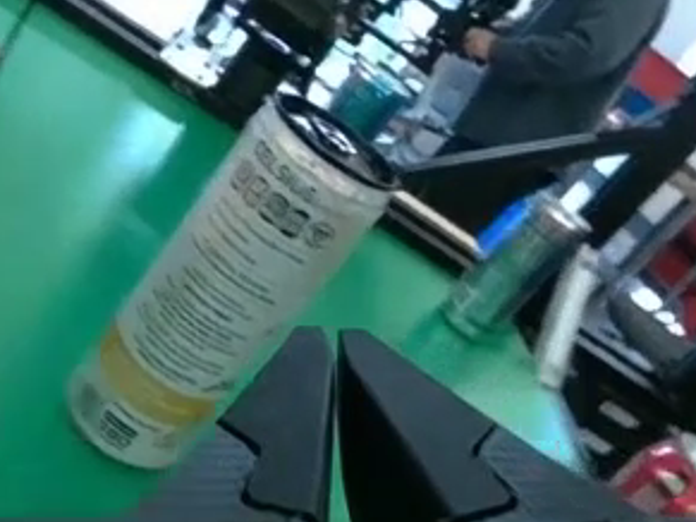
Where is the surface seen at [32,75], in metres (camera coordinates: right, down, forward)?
(-0.246, -0.144, 0.573)

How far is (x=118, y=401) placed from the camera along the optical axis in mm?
306

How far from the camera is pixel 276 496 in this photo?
0.204 ft

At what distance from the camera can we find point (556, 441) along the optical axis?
0.661 m

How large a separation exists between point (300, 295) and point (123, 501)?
11.4cm

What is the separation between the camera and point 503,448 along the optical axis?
0.073m

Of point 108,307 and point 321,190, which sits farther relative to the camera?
point 108,307

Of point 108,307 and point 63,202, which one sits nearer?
point 108,307

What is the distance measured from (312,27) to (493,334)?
0.345 meters

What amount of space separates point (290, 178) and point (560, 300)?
602 millimetres

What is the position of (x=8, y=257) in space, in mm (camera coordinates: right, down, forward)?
(-176, -2, 383)

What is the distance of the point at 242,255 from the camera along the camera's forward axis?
276 millimetres

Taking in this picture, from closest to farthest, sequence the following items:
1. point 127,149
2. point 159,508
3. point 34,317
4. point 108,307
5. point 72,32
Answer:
1. point 159,508
2. point 34,317
3. point 108,307
4. point 127,149
5. point 72,32

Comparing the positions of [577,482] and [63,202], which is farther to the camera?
[63,202]

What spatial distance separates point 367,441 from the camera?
0.282 feet

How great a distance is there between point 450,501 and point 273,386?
27 mm

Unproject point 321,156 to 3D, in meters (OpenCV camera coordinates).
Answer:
(-0.010, -0.036, 0.264)

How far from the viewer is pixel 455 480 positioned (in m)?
0.067

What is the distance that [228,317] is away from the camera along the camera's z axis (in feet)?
0.939

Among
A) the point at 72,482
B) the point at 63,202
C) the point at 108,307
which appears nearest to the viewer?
the point at 72,482

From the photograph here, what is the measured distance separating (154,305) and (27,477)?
81 mm

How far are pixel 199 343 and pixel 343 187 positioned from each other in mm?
82

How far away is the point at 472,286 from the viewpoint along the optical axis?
0.739 metres
